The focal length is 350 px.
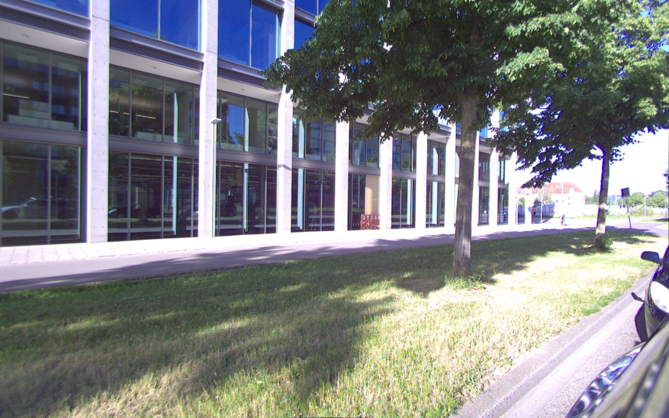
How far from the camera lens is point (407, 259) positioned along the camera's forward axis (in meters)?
9.44

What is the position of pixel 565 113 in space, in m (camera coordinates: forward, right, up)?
(11.35, 7.74, 2.90)

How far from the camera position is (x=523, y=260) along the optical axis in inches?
372

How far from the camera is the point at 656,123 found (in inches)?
457

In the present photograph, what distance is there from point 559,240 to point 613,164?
386cm

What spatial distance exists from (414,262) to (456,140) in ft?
64.9

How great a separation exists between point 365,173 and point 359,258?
44.7 ft

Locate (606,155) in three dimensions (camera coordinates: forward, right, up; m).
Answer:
(12.93, 10.34, 1.80)

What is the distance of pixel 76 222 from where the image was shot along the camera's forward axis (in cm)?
1285

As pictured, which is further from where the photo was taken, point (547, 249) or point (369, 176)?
point (369, 176)

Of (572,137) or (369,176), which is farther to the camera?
(369,176)

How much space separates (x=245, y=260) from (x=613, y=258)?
33.3 feet

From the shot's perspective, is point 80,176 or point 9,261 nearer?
point 9,261

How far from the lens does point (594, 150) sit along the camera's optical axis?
13.7 metres

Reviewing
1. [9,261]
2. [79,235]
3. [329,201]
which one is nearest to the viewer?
[9,261]

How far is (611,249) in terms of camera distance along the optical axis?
12343 mm

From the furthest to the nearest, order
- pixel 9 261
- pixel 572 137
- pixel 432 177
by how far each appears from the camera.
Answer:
1. pixel 432 177
2. pixel 572 137
3. pixel 9 261

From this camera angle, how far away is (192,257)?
9.18 metres

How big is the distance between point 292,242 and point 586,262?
8855 millimetres

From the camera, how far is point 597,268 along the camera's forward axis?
806 centimetres

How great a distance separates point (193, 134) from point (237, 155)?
2.14 meters

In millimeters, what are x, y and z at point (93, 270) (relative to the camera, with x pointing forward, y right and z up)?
(7405, -5053, -1347)

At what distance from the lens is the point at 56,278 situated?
666 cm
